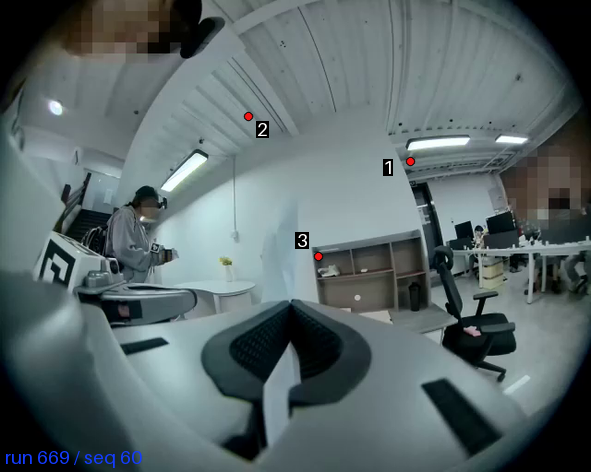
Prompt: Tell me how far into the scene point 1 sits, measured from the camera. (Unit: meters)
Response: 1.99

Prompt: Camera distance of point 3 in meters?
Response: 1.21

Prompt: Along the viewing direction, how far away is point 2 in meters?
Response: 1.24

